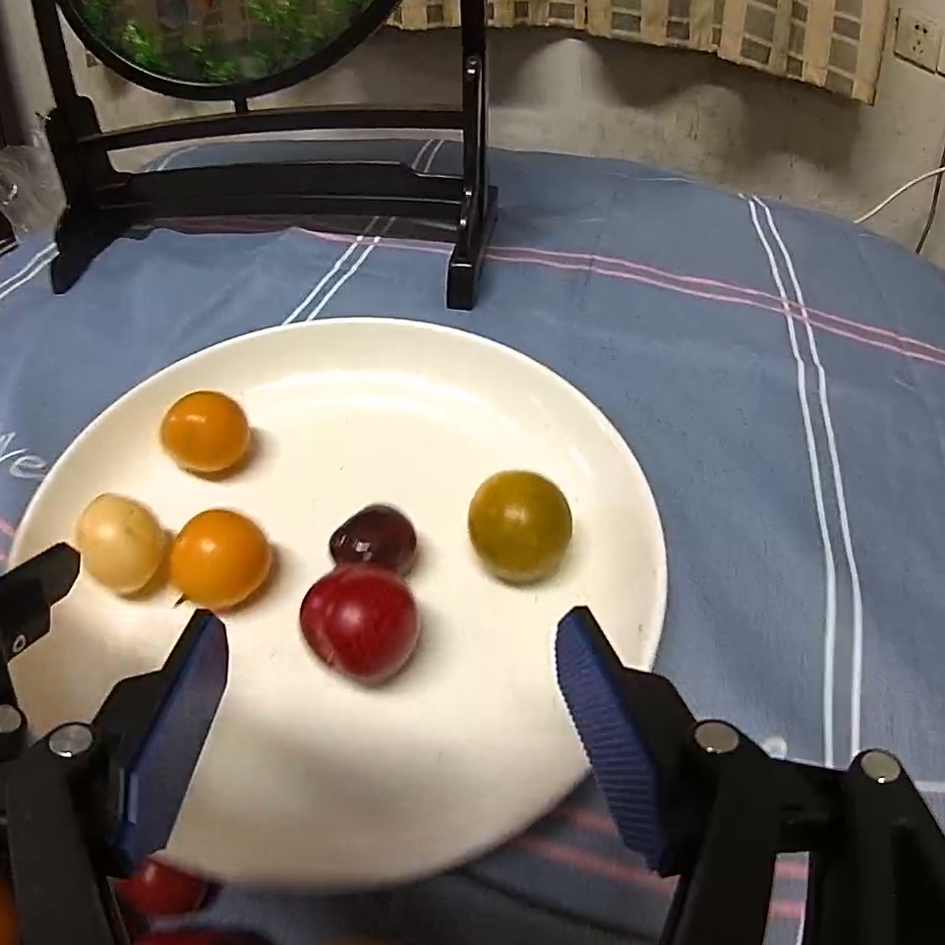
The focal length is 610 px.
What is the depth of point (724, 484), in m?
0.24
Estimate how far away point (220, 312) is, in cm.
37.0
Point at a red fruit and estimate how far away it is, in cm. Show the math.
Pixel: (356, 614)
Edges: (309, 590), (413, 648)
Apparent size = √((413 - 309)² + (648 - 590)²) = 119 px
True size ≈ 3.8 cm
Distance from the camera = focal length × true size / apparent size = 610 × 3.8 / 119 = 19.5 cm
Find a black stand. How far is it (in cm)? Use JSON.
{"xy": [110, 201], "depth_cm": 45.6}
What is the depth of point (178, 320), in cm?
36.1
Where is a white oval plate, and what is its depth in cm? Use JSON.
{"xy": [324, 778], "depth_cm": 17.8}
